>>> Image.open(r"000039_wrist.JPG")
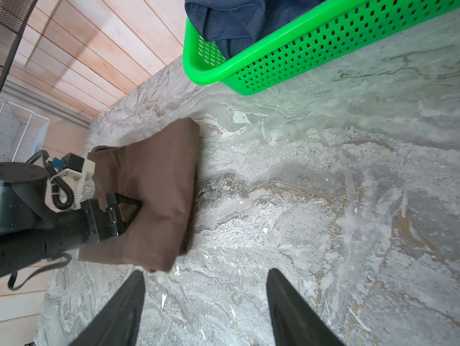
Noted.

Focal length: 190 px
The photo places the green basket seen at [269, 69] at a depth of twenty-four centimetres.
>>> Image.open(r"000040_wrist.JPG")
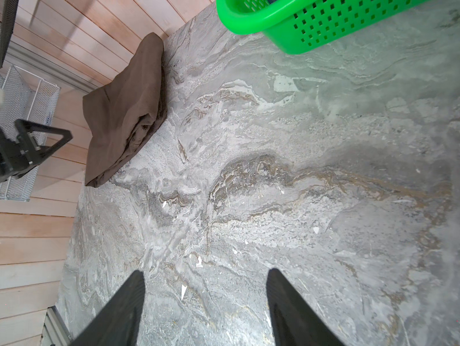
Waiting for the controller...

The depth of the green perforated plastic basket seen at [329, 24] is nineteen centimetres.
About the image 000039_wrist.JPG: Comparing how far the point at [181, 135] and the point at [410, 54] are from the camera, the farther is the point at [181, 135].
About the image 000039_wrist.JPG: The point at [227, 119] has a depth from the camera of thirty-two centimetres.
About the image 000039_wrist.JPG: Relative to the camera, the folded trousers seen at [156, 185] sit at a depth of thirty-two centimetres.
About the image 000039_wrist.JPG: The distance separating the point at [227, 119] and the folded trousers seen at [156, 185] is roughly sixteen centimetres.
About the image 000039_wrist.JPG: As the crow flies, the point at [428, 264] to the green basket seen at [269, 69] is twenty-two centimetres.
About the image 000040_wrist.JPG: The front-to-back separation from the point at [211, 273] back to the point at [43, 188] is thirty-one centimetres.
